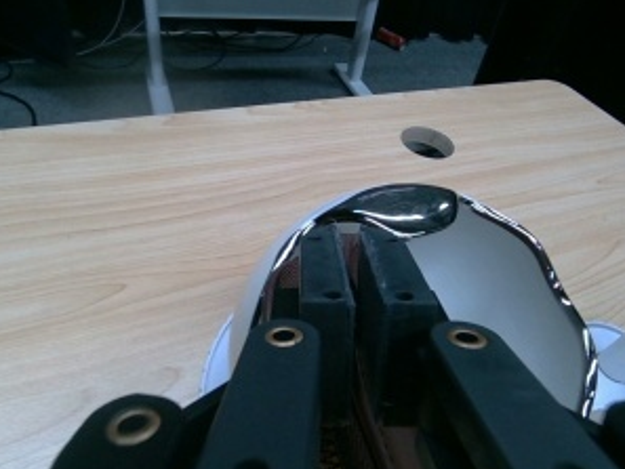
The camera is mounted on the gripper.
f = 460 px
Seen from the camera, the spot at pixel x=209, y=171 lies at a depth of 14 inches.
The actual distance between the spot at pixel x=402, y=41 and the spot at pixel x=335, y=194 is close to 87 inches.
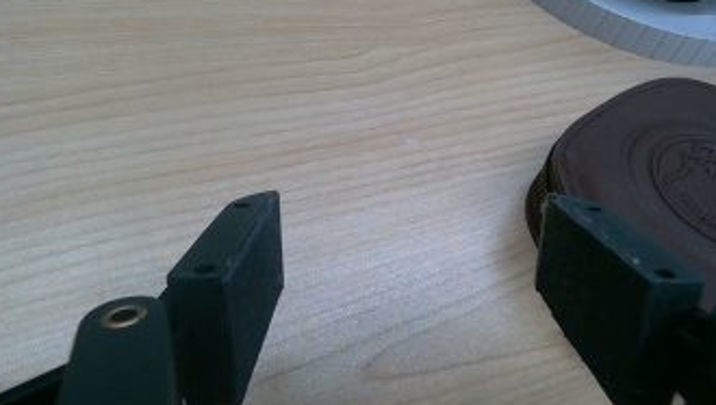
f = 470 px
Seen from the camera, the spot at pixel x=278, y=260 lies at a depth of 4 inches.
The actual distance between the spot at pixel x=296, y=237 and the spot at pixel x=179, y=48 is close to 4 inches.
